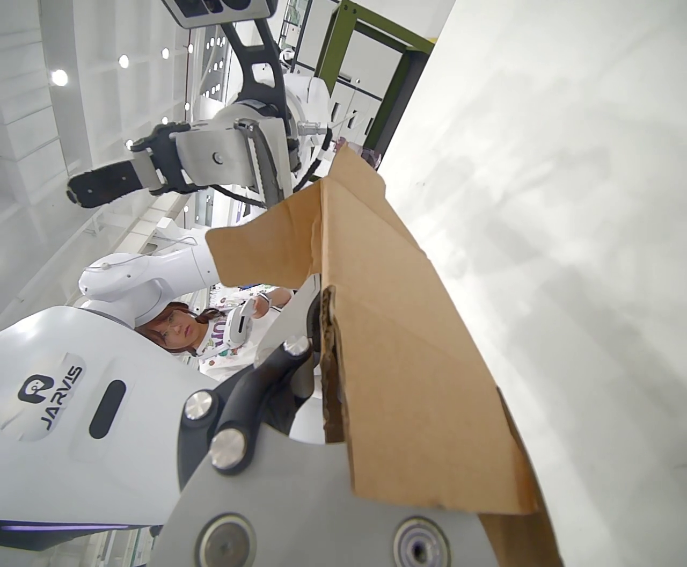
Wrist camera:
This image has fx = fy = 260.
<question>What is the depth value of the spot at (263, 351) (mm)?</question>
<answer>83 millimeters, roughly.</answer>
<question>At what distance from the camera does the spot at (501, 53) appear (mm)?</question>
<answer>That's 308 millimeters.</answer>
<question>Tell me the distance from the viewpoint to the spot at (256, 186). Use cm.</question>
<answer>18.2 centimeters or so.</answer>
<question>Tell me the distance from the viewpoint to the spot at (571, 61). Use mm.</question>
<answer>222 millimeters, roughly.</answer>
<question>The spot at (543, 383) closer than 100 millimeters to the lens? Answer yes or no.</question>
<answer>No.</answer>
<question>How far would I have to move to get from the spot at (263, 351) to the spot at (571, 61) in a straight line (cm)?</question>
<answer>It comes to 37.0 centimeters.</answer>
